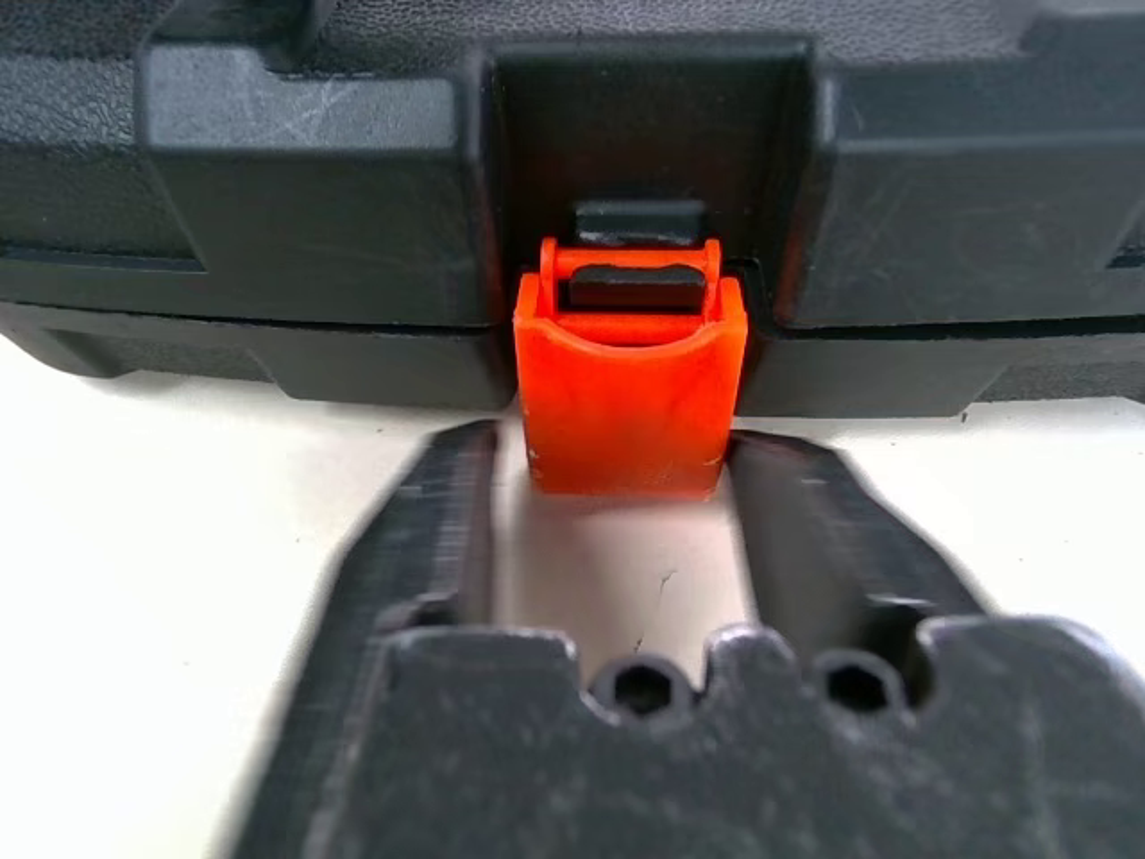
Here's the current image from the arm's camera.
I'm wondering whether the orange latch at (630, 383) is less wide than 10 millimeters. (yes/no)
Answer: No
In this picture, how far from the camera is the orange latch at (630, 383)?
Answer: ~85 millimeters
